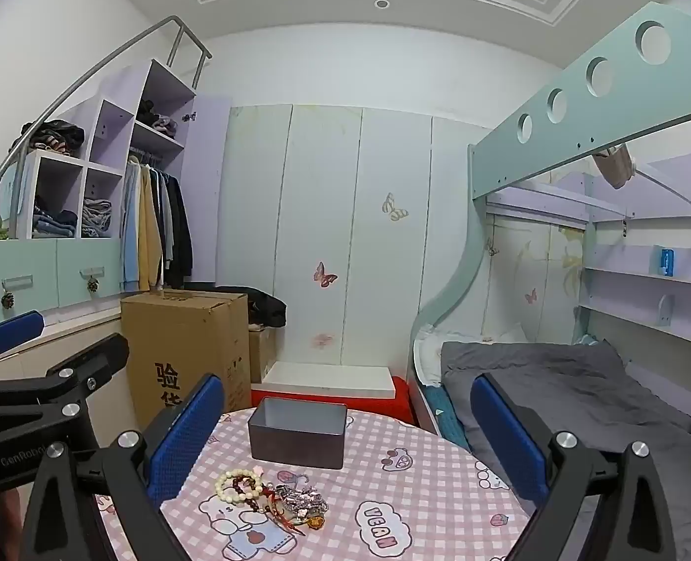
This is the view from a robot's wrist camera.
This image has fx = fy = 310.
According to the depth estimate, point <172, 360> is 94 cm from the camera.
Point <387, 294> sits 162 cm from the camera.
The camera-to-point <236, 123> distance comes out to 155 cm.
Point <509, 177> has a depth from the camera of 107 cm.
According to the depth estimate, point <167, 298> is 102 cm from the camera.
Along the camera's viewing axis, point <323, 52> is 151 cm out.
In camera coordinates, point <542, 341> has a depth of 160 cm.
